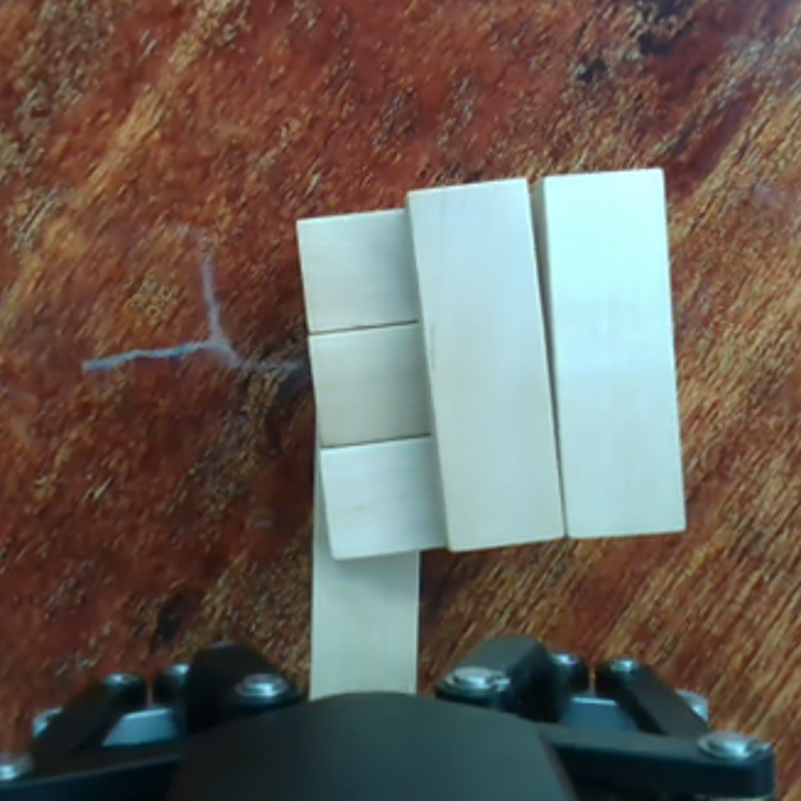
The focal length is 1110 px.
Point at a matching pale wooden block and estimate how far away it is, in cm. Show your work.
Pixel: (366, 618)
Opposite edges: (311, 589), (416, 590)
Apparent size = √((416 − 311)² + (590 − 589)²) = 105 px
Physical size ≈ 2.4 cm
Distance = focal length × physical size / apparent size = 1110 × 2.4 / 105 = 25.4 cm
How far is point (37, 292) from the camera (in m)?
0.326
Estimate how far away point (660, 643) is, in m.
0.337
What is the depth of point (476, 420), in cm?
23.0
